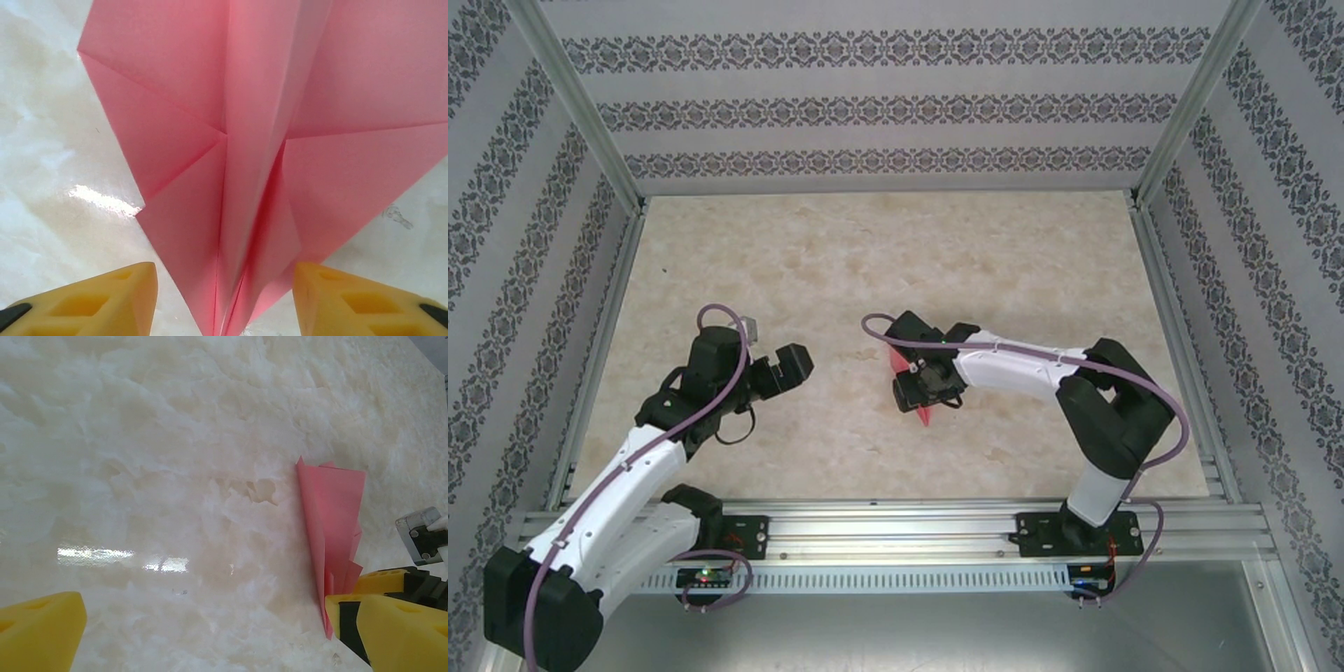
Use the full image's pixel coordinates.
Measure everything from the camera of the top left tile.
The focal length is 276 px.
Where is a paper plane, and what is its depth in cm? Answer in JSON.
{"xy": [252, 140], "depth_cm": 8.7}
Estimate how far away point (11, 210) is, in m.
0.12
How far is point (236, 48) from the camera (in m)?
0.09
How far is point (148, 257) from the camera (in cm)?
11.5
